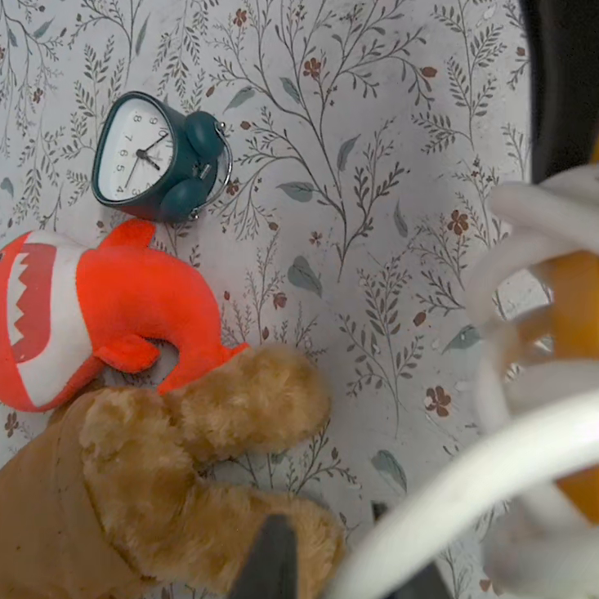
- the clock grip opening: 10.7 cm
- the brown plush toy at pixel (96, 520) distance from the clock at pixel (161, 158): 22.7 cm
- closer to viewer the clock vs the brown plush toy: the brown plush toy
